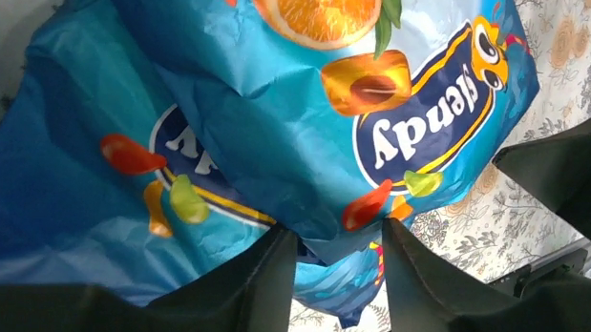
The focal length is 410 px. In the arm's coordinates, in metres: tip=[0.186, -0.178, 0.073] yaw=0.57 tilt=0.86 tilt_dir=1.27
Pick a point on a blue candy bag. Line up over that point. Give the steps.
Blue candy bag: pixel (98, 202)
Spot straight below the gripper: (340, 220)
Error right in the image ≈ -0.068 m
Error up in the image ≈ 0.018 m
Image right, in the arm's axes = (cos(yaw), sin(yaw)) = (cos(0.57), sin(0.57)) = (0.842, 0.540)
Image up, in the arm's axes = (-sin(yaw), cos(yaw)) = (-0.540, 0.842)
Move = error right × image right + error up × image up = -0.068 × (0.842, 0.540) + 0.018 × (-0.540, 0.842) = (-0.067, -0.022) m
Target = tip + move = (0.186, -0.178) + (-0.067, -0.022) = (0.119, -0.200) m
Distance to move = √((-0.067)² + (-0.022)²) = 0.071 m
Already lined up (within 0.02 m)? 0.071 ≥ 0.02, so no
